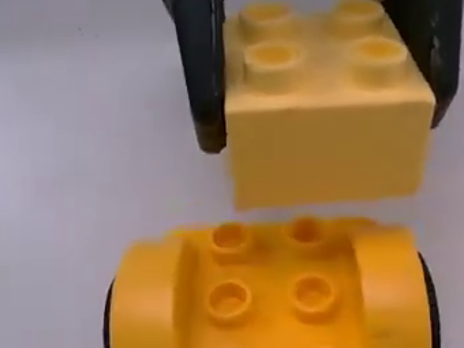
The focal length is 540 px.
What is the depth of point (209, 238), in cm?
11.3
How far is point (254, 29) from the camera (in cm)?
9.5
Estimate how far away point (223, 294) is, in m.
0.105
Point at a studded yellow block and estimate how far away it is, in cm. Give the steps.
Location: (330, 101)
Opposite edges: (226, 106), (433, 97)
Size in pixels = sqrt((433 - 226)**2 + (106 - 97)**2) = 207 px
Actual size ~ 3.2 cm
Depth = focal length * actual size / size in pixels = 540 * 3.2 / 207 = 8.3 cm
